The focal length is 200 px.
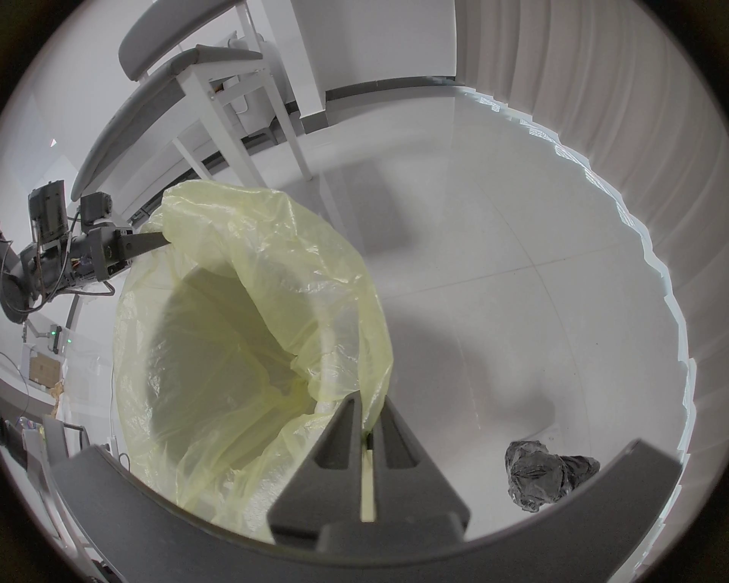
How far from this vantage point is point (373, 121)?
806mm

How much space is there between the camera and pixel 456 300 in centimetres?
35.3

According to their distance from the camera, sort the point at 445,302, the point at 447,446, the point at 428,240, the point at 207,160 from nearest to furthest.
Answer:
the point at 447,446 < the point at 445,302 < the point at 428,240 < the point at 207,160

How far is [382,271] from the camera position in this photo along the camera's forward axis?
40.8 cm

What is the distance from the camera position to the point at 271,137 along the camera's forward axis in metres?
0.838

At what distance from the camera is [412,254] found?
1.358ft

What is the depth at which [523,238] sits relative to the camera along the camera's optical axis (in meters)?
0.382

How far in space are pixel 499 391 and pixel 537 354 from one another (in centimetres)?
10.5

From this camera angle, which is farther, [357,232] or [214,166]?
[214,166]

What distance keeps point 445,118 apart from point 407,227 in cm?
82.7

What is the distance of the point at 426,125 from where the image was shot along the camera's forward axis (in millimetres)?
713

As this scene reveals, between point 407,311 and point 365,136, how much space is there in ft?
2.676

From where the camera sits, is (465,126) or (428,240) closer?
(428,240)

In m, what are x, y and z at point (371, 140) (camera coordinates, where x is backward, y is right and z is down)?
(-0.699, 0.031, -0.635)

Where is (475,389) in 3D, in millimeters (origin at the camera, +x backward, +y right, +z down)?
(-280, 187, 163)

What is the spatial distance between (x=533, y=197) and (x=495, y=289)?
376mm

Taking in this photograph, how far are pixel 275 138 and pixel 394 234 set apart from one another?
1005mm

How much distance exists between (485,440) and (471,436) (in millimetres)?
27

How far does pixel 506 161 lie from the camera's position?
0.524m

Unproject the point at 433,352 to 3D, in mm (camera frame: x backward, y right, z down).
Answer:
(-321, 121, 104)

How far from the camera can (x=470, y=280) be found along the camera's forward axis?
0.364m

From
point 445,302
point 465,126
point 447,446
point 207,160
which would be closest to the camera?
point 447,446
